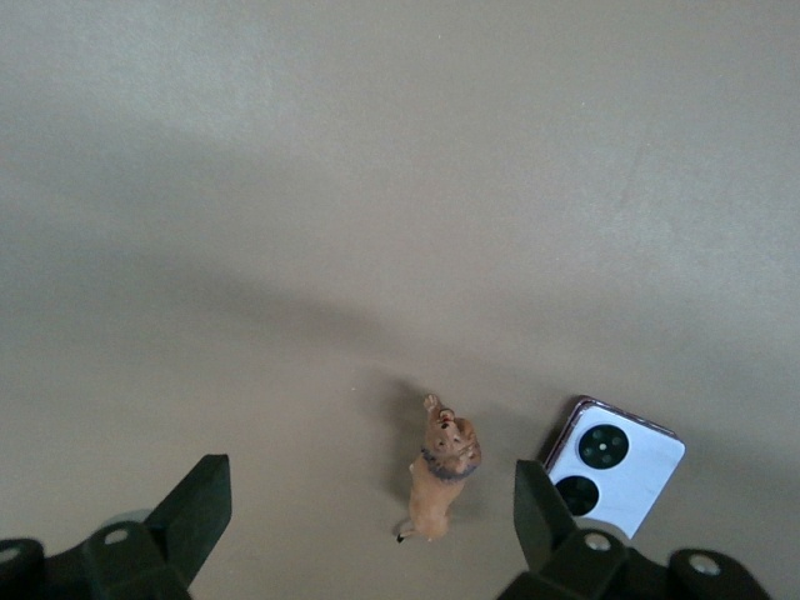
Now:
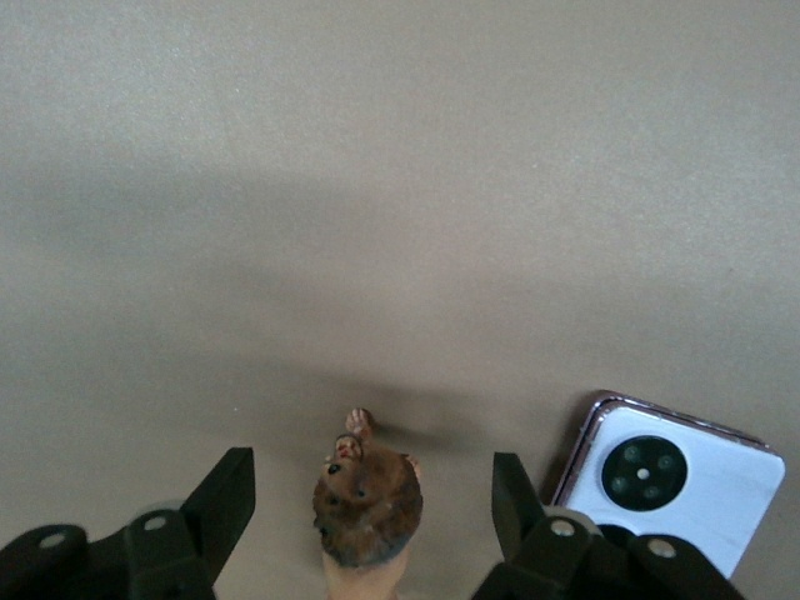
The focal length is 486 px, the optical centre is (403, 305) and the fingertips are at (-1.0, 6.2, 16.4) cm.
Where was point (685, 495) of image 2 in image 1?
[626, 461]
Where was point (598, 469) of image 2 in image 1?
[576, 442]
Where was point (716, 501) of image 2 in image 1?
[644, 466]
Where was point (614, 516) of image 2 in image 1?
[582, 471]
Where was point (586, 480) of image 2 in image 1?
[569, 448]
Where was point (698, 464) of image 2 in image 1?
[635, 444]
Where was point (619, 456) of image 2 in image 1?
[590, 435]
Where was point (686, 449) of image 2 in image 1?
[629, 434]
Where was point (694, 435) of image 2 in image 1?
[635, 426]
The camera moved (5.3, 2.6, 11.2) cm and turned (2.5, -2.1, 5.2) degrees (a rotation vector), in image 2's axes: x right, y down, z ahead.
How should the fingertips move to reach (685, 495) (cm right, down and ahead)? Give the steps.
Same point in image 1: (626, 461)
Lens distortion: small
Without the rotation = (626, 461) rotated by (-2.5, 2.1, -5.2) degrees = (666, 465)
Parallax in y = 465 - 495 = -30 px
Pixels from centre = 465 - 305 = 160 px
Depth = (focal length * move down - pixels from centre * move ahead) / parallax = (486 * 2.6 - 160 * 11.2) / (-30) = (1263.6 - 1792) / (-30) = -528.4 / (-30) = 17.6 cm
Right of the camera ~ 10.3 cm
Down from the camera ~ 7.0 cm
From the fingertips = (right, down, depth) - fingertips = (10.3, 7.0, 17.6) - (-1.0, 6.2, 16.4) = (11.3, 0.8, 1.2) cm
Between the fingers? no
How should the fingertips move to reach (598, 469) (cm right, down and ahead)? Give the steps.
Same point in image 1: (576, 442)
Lens distortion: small
Without the rotation = (576, 442) rotated by (-2.5, 2.1, -5.2) degrees = (612, 450)
Parallax in y = 450 - 469 = -19 px
Pixels from centre = 450 - 305 = 145 px
Depth = (focal length * move down - pixels from centre * move ahead) / parallax = (486 * 2.6 - 145 * 11.2) / (-19) = (1263.6 - 1624) / (-19) = -360.4 / (-19) = 19.0 cm
Right of the camera = (x - centre x) * depth / focal length = (598 - 403) * 19.0 / 486 = 7.6 cm
Down from the camera = (y - centre y) * depth / focal length = (469 - 305) * 19.0 / 486 = 6.4 cm
From the fingertips = (right, down, depth) - fingertips = (7.6, 6.4, 19.0) - (-1.0, 6.2, 16.4) = (8.6, 0.2, 2.6) cm
Between the fingers? no
